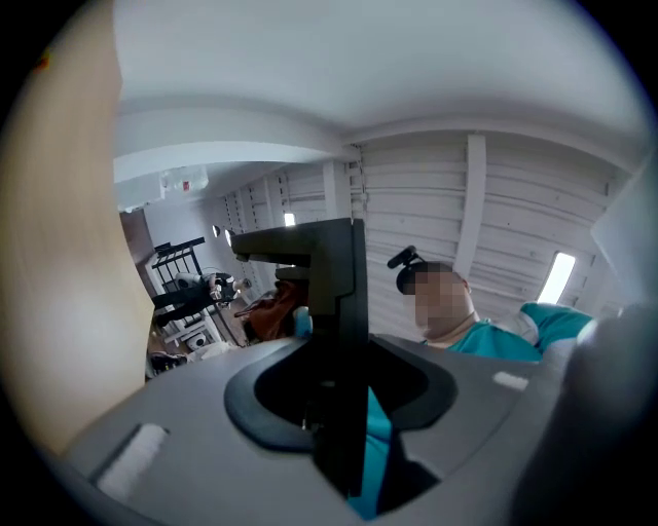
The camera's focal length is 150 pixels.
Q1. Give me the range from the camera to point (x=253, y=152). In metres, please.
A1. 1.13 m

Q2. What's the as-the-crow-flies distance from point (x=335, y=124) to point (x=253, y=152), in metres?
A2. 0.83 m

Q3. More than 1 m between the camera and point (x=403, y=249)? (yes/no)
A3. yes

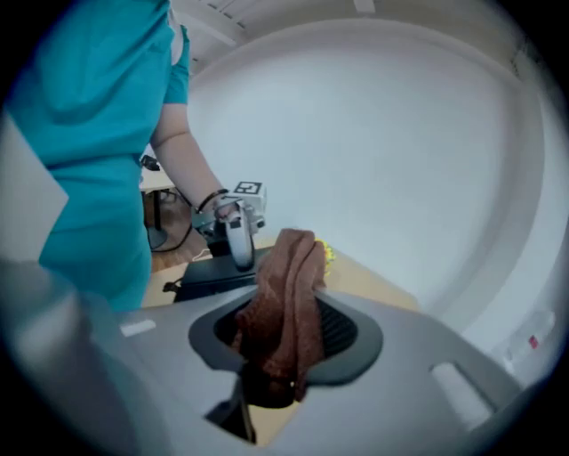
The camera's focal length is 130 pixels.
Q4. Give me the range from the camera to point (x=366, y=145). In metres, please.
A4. 0.67 m

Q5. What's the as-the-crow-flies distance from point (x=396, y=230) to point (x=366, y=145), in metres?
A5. 0.54 m

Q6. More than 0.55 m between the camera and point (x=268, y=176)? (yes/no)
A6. yes

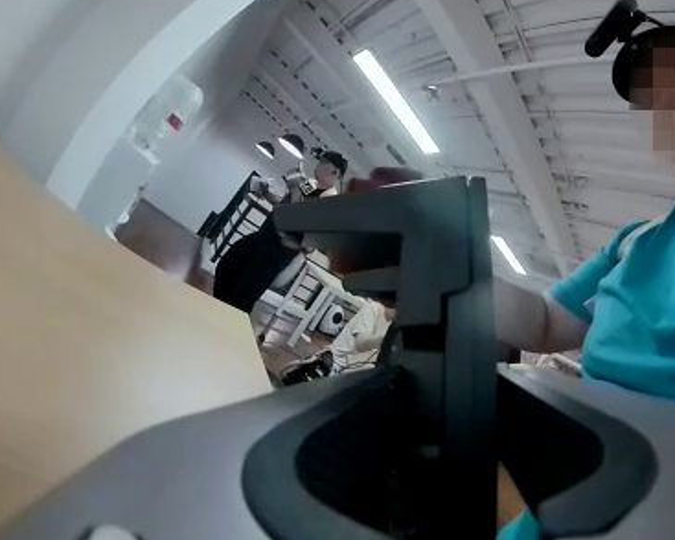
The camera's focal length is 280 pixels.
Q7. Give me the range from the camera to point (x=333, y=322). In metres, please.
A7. 4.26 m

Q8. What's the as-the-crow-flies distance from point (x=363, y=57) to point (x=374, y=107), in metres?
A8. 1.65 m

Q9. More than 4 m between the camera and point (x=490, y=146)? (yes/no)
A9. no

